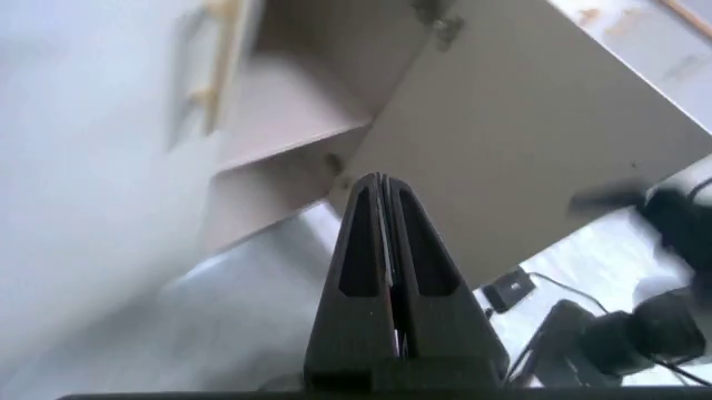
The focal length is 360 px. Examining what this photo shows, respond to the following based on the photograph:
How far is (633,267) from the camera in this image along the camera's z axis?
66.49 inches

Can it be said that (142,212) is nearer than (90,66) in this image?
No

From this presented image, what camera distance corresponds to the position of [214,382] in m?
0.717

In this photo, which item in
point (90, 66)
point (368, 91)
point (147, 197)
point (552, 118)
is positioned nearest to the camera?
point (90, 66)

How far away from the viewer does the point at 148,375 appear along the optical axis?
670 mm

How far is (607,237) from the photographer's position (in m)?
1.717

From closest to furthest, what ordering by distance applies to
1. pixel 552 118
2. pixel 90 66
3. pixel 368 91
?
1. pixel 90 66
2. pixel 552 118
3. pixel 368 91

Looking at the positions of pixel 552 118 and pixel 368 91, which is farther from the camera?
pixel 368 91

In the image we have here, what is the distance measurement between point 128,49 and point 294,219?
740 mm

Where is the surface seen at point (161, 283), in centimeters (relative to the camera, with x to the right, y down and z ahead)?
(-35.9, 14.8, 66.7)

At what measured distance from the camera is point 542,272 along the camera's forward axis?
4.452 feet

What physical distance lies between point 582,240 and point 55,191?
5.945ft

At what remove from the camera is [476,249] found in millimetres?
730

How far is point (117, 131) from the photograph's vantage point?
1.039 feet

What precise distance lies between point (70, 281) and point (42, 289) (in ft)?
0.098

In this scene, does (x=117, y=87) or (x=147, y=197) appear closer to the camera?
(x=117, y=87)

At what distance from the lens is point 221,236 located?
754 millimetres

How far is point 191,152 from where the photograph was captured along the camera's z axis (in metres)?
0.418

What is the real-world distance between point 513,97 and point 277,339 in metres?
0.688

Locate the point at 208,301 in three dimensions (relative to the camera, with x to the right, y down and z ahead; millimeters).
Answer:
(-320, 212, 784)

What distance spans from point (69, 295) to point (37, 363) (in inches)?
10.17

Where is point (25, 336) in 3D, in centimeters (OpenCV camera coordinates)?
(-44.9, 17.9, 48.6)

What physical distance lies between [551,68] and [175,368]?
2.739 ft
